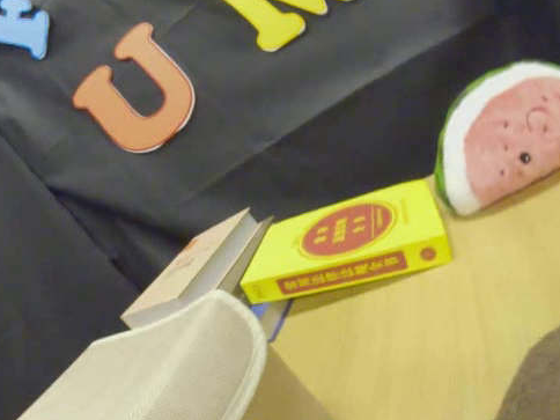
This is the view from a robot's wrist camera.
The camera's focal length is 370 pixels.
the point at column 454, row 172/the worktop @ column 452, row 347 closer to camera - the worktop @ column 452, row 347
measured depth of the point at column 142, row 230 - 101.9 cm
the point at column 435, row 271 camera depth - 39.3 cm
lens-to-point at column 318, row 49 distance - 71.0 cm
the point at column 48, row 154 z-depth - 103.4 cm
